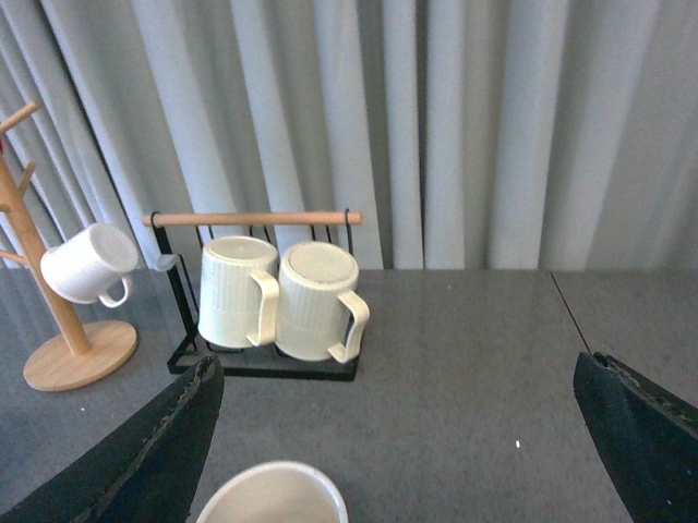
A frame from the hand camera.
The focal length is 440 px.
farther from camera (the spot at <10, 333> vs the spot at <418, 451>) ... spot at <10, 333>
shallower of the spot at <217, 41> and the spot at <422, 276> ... spot at <217, 41>
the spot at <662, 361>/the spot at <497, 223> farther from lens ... spot at <497, 223>
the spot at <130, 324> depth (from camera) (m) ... 0.621
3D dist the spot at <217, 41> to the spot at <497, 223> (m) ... 0.476
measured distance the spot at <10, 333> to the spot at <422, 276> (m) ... 0.610
